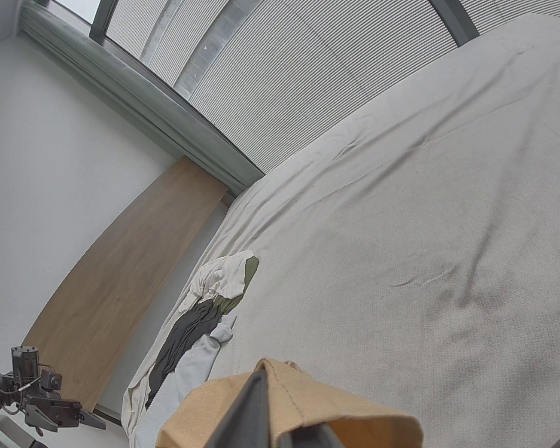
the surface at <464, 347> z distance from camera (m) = 0.147
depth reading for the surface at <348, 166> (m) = 0.588
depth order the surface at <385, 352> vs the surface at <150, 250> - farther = surface at <150, 250>
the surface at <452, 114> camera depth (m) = 0.391
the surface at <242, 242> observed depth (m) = 0.789
